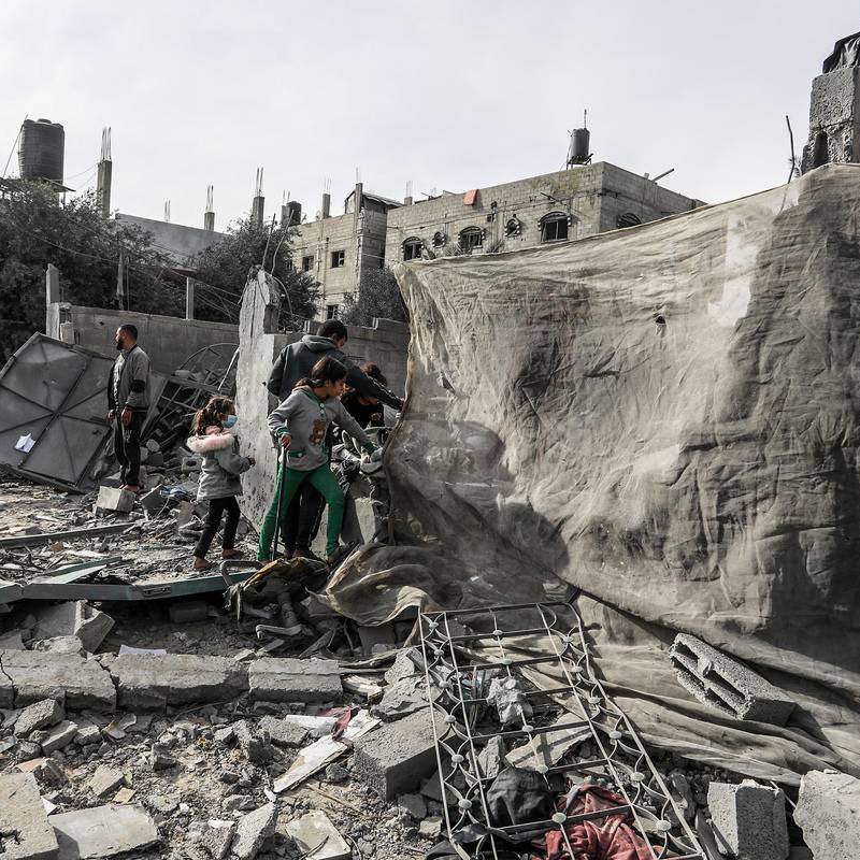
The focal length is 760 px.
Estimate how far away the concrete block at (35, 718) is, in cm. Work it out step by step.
Endpoints: (12, 727), (63, 707)
Actual size ≈ 24.2 cm
Apparent size = √((63 - 12)² + (727 - 707)²) = 55 px
Depth = focal length · actual size / apparent size = 760 · 24.2 / 55 = 334.4 cm
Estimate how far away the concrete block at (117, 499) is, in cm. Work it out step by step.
Endpoints: (96, 498), (134, 502)
Actual size ≈ 35.4 cm
Apparent size = √((134 - 96)² + (502 - 498)²) = 38 px
Depth = focal length · actual size / apparent size = 760 · 35.4 / 38 = 708.0 cm
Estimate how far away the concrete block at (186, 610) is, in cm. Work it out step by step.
Endpoints: (168, 614), (209, 610)
Actual size ≈ 26.2 cm
Apparent size = √((209 - 168)² + (614 - 610)²) = 41 px
Depth = focal length · actual size / apparent size = 760 · 26.2 / 41 = 485.7 cm
